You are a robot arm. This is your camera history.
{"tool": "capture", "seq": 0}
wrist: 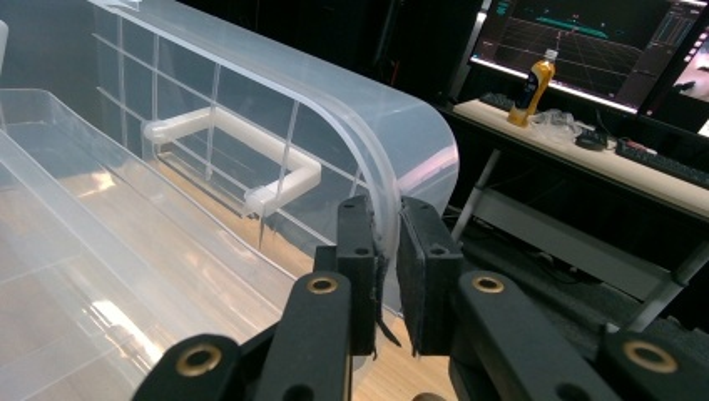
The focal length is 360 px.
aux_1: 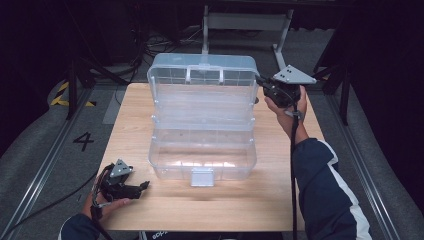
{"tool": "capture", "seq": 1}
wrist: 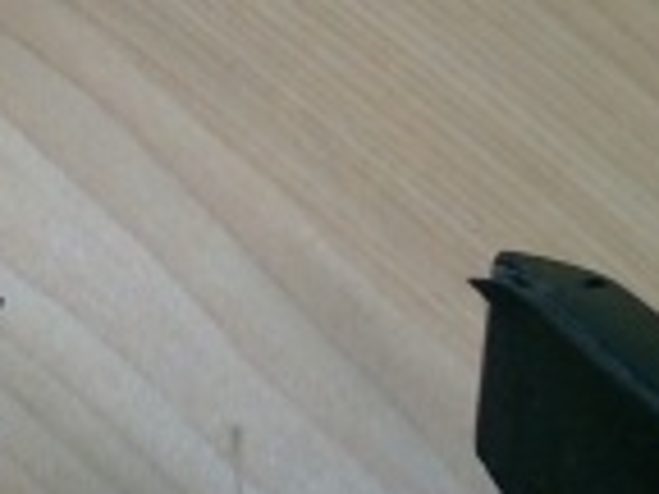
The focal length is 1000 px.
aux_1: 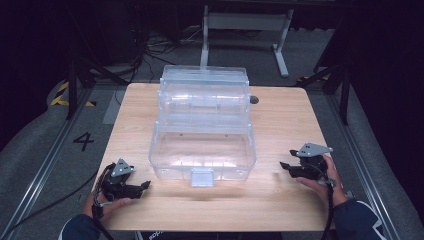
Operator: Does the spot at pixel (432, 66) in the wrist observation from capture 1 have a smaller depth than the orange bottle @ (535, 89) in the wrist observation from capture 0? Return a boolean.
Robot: true
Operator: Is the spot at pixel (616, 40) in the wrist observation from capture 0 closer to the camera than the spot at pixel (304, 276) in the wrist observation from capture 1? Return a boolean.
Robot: false
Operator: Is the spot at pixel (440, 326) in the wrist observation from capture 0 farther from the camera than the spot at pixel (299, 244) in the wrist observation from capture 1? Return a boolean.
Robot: false
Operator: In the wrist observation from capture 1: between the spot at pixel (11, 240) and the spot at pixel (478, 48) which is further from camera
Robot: the spot at pixel (478, 48)
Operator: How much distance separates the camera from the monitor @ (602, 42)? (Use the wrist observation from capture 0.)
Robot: around 1204 millimeters
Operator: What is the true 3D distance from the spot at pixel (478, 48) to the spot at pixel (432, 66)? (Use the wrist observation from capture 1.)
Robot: around 11 millimeters
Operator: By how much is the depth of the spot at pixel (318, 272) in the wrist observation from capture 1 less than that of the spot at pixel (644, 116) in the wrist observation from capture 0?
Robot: 1057 millimeters
